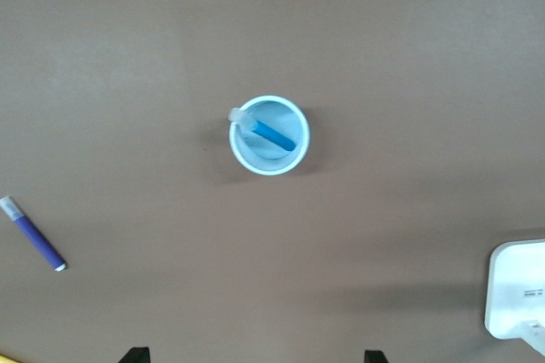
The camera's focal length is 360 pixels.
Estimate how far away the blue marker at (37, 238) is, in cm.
51.5
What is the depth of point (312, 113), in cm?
50.2
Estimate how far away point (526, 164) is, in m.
0.524
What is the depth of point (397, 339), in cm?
61.7
